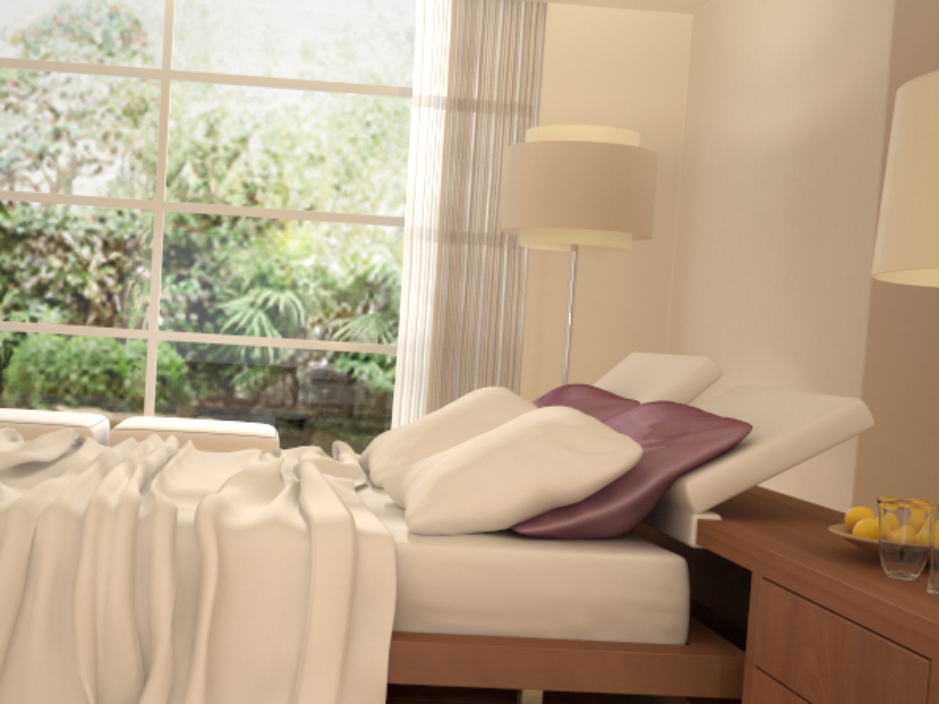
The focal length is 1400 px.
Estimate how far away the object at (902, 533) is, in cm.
258.0
